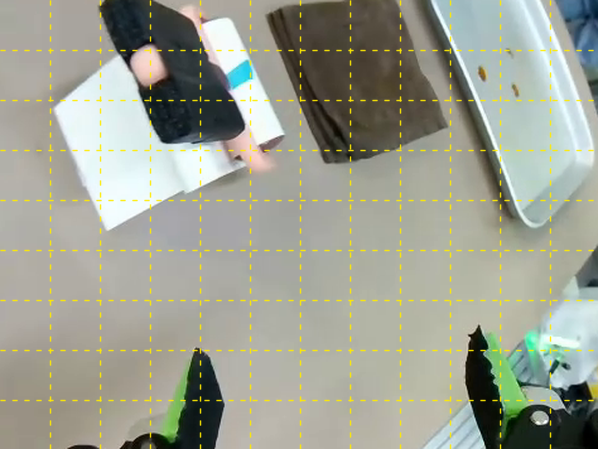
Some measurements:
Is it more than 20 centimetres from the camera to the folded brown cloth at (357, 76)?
yes
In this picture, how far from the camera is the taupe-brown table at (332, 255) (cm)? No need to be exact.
41 centimetres
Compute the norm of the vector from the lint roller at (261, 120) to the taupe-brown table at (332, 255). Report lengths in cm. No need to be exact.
15 centimetres
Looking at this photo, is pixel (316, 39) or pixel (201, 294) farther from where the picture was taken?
pixel (316, 39)
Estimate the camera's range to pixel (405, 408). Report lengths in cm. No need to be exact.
45 centimetres
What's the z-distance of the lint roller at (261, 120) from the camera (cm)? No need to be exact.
32 centimetres
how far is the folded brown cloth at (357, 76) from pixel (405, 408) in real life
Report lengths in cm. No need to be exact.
35 centimetres
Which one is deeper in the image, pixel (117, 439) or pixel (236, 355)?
pixel (236, 355)
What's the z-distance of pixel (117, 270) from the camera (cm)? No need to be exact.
32 centimetres
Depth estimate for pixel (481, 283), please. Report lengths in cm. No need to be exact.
52 centimetres
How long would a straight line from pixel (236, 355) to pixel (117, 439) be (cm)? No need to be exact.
12 centimetres
